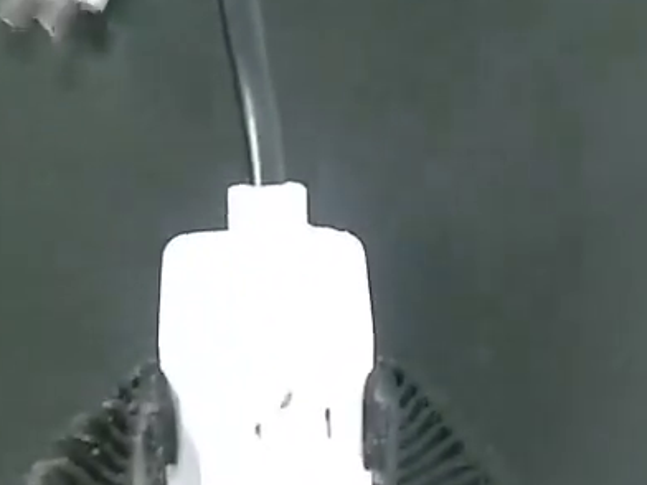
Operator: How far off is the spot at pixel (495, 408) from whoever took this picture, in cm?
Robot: 26.2 centimetres
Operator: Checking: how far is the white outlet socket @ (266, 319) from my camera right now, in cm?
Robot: 12.1 centimetres
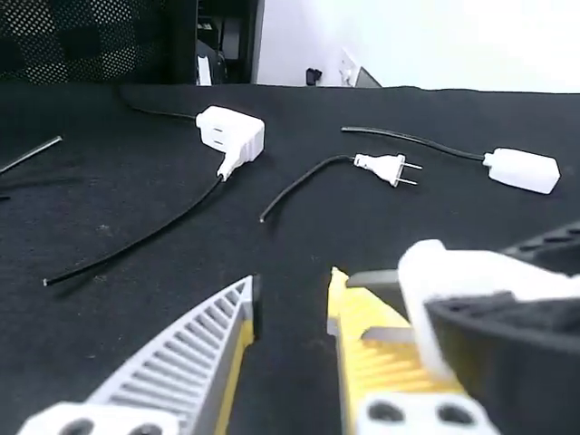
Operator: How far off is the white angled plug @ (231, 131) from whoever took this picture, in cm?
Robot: 30.7 centimetres
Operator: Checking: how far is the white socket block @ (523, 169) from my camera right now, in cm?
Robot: 33.3 centimetres
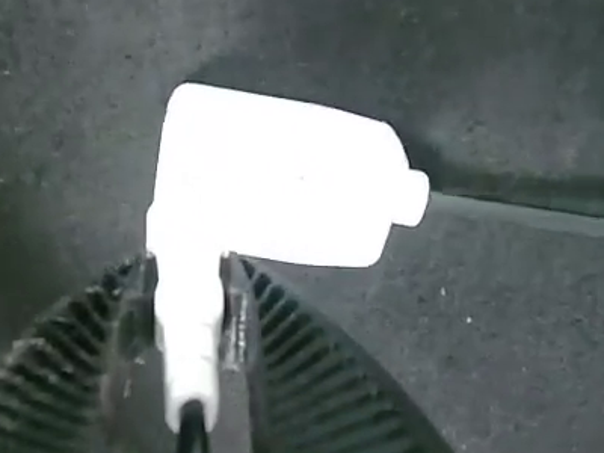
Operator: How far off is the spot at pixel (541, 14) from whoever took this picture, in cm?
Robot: 13.6 centimetres
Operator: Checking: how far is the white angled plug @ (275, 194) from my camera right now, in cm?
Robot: 13.4 centimetres
